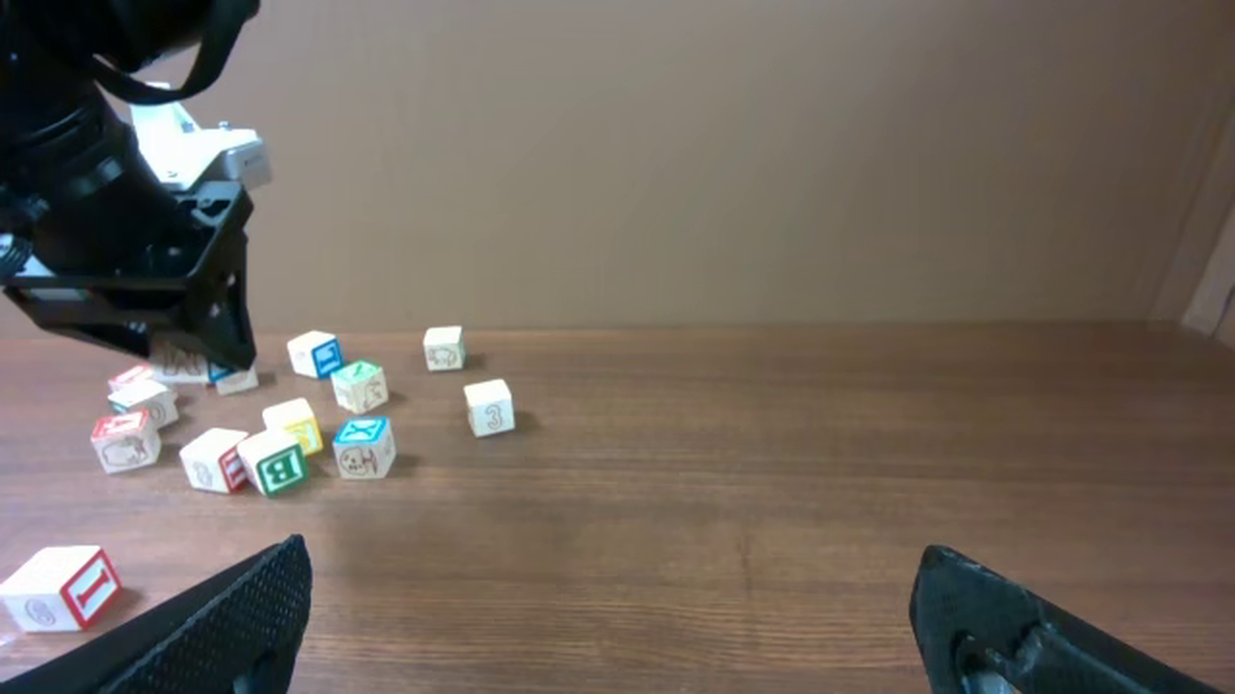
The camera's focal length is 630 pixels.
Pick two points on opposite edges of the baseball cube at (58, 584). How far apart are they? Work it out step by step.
True size ~ 4.7 cm
Opposite edges: (38, 551), (85, 627)
Apparent size = sqrt((85 - 38)**2 + (627 - 551)**2) = 89 px
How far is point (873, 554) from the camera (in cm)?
34.7
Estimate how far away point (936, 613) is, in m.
0.088
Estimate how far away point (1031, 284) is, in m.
0.616
